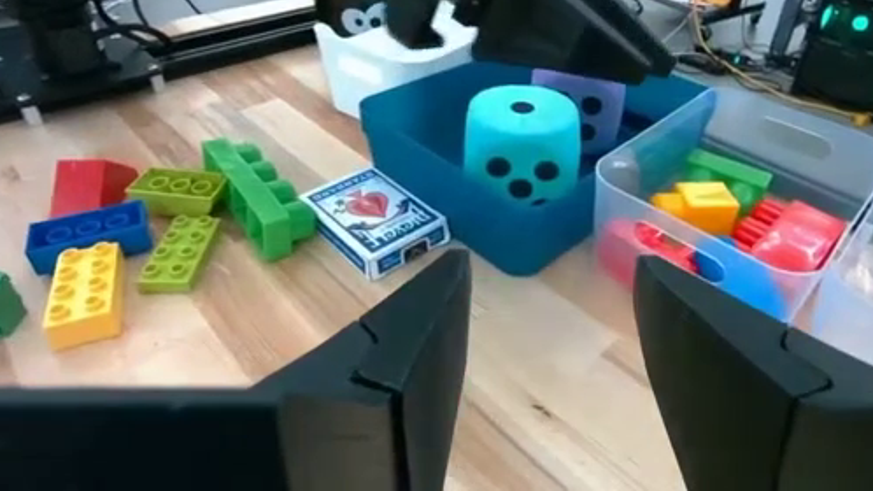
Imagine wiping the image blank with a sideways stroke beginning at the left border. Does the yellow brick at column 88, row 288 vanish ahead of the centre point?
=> Yes
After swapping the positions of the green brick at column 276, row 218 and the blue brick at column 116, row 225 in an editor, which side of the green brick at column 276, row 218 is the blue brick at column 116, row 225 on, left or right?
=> Right
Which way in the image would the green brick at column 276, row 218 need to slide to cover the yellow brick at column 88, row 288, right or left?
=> Left
